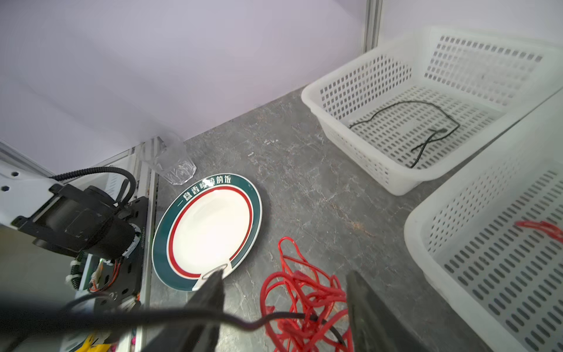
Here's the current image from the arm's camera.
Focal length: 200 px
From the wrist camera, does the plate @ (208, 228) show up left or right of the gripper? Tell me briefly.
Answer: Left for the plate @ (208, 228).
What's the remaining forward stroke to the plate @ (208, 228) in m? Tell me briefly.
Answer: 0.216 m in the pointing direction.
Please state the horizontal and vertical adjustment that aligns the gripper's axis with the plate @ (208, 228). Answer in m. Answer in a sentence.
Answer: It's 0.135 m to the left and 0.165 m down.
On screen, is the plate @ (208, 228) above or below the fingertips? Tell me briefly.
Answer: In the picture, the plate @ (208, 228) is above the fingertips.
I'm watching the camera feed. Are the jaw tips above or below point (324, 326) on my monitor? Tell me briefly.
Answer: The jaw tips appear above point (324, 326) in the frame.
